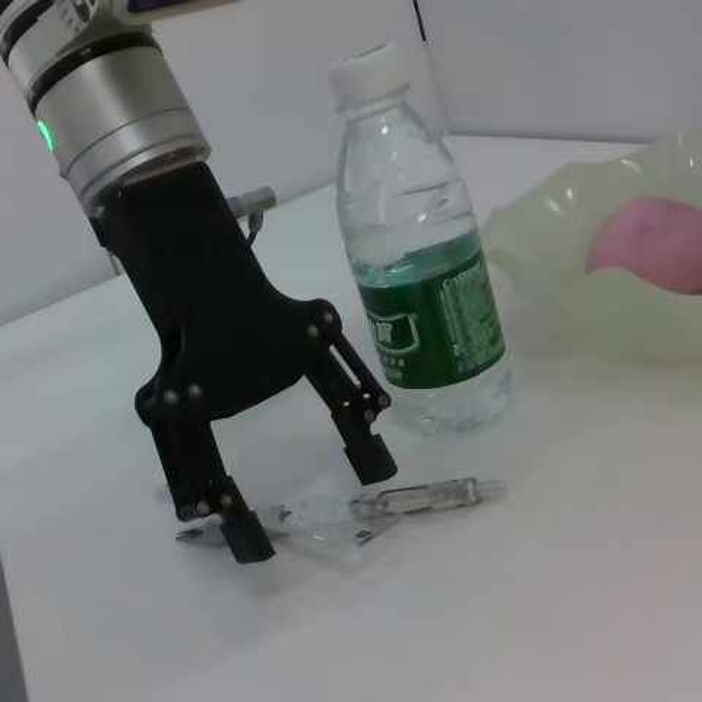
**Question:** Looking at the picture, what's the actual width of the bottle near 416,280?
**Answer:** 5.9 cm.

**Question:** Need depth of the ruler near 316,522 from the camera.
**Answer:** 38.7 cm.

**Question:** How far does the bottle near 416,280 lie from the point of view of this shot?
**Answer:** 39.0 cm.

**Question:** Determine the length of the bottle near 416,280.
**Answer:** 17.7 cm.

